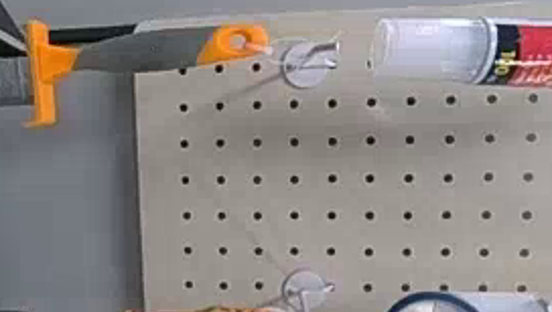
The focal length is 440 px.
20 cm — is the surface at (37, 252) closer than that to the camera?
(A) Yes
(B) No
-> (B) No
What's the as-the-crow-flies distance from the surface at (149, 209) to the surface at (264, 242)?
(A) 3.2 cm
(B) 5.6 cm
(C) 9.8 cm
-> (C) 9.8 cm
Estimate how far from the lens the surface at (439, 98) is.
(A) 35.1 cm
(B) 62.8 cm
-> (A) 35.1 cm
